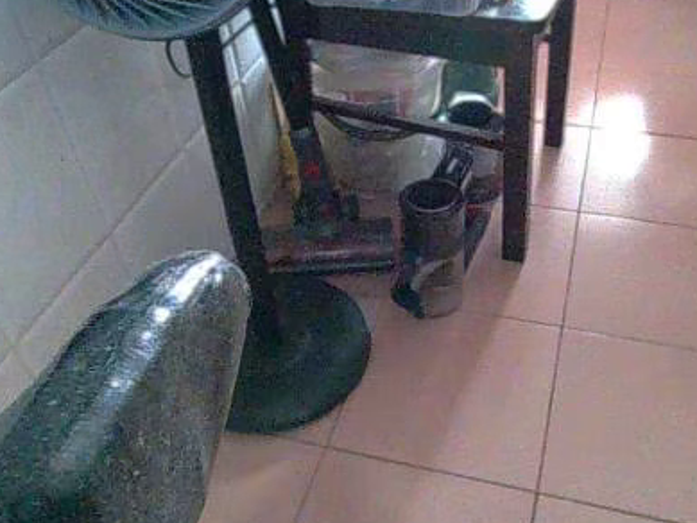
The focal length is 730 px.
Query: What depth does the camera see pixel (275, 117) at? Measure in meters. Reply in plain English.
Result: Pixel (275, 117) lies at roughly 1.178 meters from the camera.
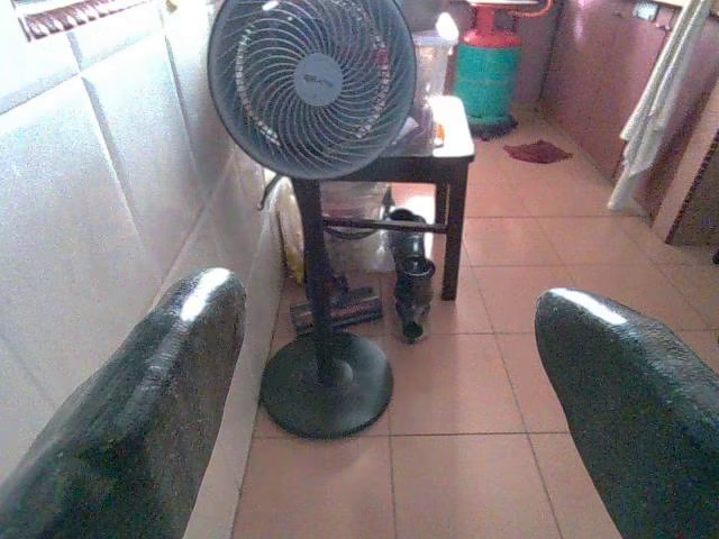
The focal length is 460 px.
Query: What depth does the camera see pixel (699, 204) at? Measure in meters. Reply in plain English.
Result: Pixel (699, 204) lies at roughly 1.195 meters from the camera.
